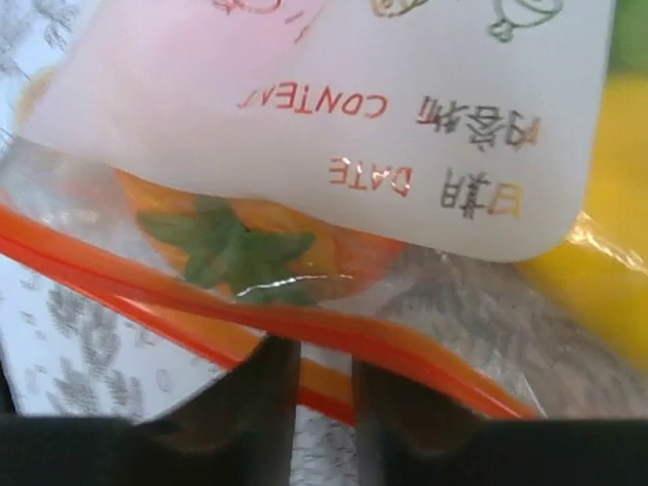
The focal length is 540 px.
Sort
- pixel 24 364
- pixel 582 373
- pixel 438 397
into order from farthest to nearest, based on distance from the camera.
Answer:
1. pixel 24 364
2. pixel 582 373
3. pixel 438 397

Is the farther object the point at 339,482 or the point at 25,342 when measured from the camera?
the point at 25,342

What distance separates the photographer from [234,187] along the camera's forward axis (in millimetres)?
98

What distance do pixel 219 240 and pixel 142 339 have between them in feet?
0.331

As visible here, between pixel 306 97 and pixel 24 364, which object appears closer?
pixel 306 97

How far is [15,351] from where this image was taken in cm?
20.8

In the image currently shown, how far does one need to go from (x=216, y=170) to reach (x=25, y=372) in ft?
0.515

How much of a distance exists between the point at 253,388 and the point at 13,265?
0.164 meters

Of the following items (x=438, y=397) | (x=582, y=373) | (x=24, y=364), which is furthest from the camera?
(x=24, y=364)

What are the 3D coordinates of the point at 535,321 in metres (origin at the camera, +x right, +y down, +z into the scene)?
(0.063, 0.023, 0.158)

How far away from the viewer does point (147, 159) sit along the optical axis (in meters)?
0.102

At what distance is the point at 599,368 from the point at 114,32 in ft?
0.490

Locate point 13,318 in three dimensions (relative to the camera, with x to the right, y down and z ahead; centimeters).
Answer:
(-12.2, 3.0, 21.0)

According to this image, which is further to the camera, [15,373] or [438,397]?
[15,373]

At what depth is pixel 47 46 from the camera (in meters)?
0.221

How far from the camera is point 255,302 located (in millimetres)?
113

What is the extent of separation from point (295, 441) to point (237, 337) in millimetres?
69

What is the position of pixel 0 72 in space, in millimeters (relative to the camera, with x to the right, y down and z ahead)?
(-135, -71, 226)

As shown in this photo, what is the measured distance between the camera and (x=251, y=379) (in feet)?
0.319

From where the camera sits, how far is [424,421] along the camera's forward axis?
0.251ft

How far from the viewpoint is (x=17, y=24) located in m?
0.227

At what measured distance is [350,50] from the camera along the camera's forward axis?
98 millimetres

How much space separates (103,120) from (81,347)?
0.402 ft
